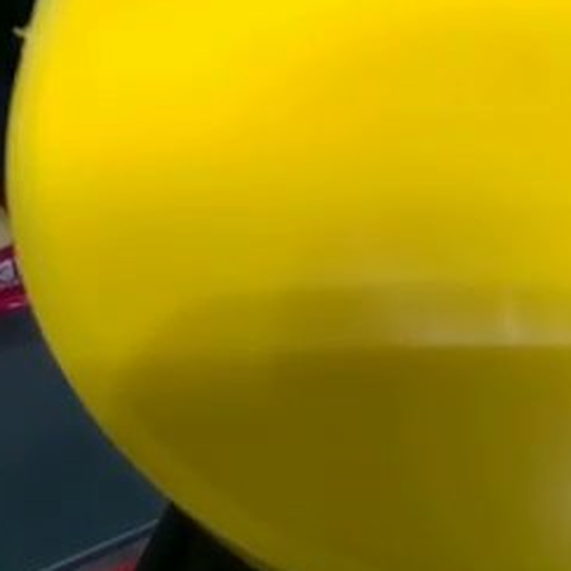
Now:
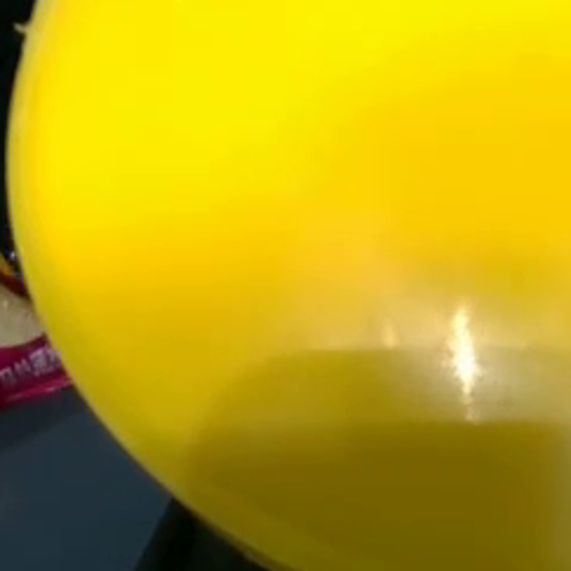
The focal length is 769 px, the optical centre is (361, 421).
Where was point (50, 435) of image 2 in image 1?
[7, 355]
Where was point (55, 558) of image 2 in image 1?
[11, 492]
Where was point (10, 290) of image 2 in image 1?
out of view
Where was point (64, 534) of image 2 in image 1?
[23, 467]
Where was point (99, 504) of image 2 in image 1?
[64, 437]
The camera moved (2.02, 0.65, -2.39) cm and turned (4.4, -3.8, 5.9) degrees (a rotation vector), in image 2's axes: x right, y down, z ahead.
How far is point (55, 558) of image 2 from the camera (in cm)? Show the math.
In image 1: (11, 492)
Lens distortion: small
Without the rotation = (11, 492) rotated by (-4.4, 3.8, -5.9) degrees = (79, 582)
Shift in x = 79 - 55 = 24 px
Pixels from centre = 79 - 361 = -282 px
Depth = (focal length * move right - pixels from centre * move ahead) / shift = (769 * 2.02 - (-282) * (-2.39)) / 24 = (1553.38 - 673.98) / 24 = 879.4 / 24 = 36.6 cm
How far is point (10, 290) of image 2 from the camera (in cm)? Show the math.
In image 1: out of view, so can't triangulate
Depth by eye ≈ 42.0 cm
